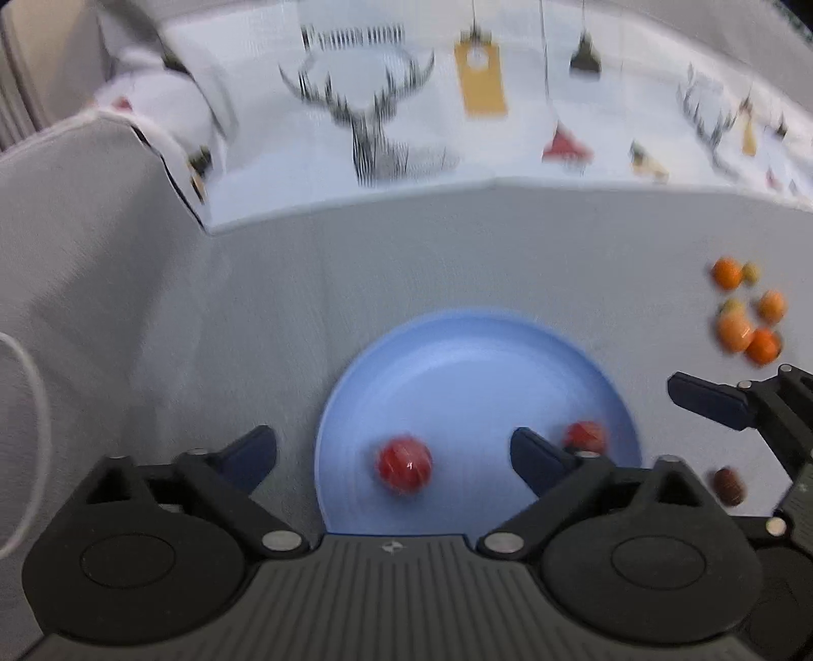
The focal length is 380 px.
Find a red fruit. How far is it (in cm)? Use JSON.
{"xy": [405, 460], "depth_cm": 19.4}
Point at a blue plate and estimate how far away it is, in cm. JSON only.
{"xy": [456, 380], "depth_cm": 24.1}
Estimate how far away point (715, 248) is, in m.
0.323
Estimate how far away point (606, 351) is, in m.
0.257
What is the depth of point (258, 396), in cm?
24.5
